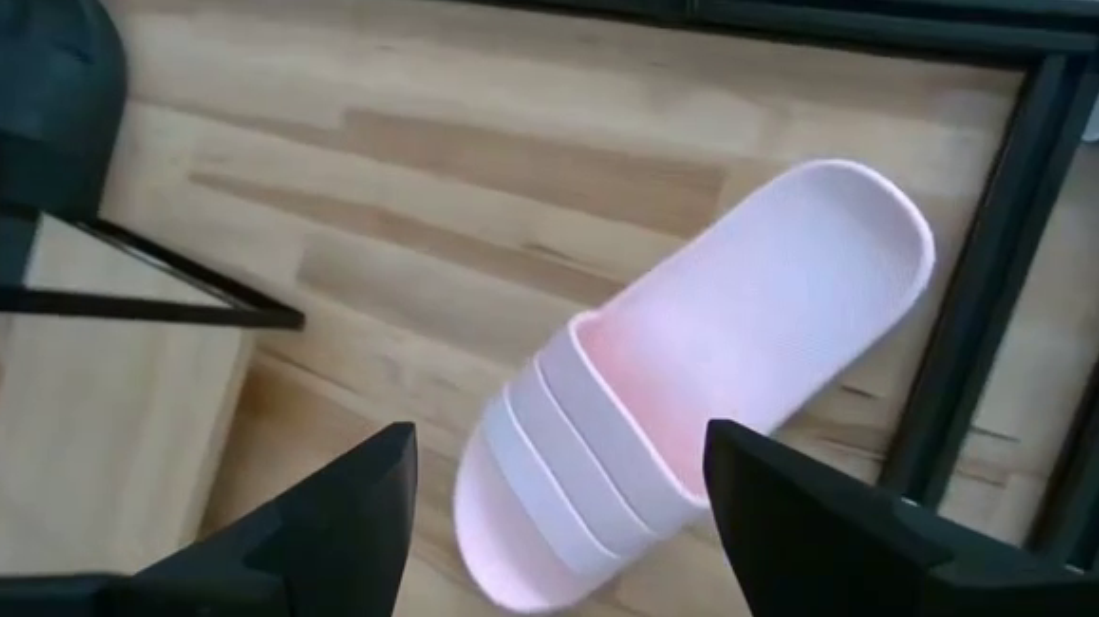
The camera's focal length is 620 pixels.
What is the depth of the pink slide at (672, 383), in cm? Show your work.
Actual size ≈ 25.2 cm
Opposite edges: (474, 582), (881, 175)
Apparent size = √((881 − 474)² + (582 − 175)²) = 576 px
Depth = focal length × actual size ÷ apparent size = 620 × 25.2 ÷ 576 = 27.1 cm
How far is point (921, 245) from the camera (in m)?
0.235
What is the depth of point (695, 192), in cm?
30.1
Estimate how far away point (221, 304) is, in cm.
35.3
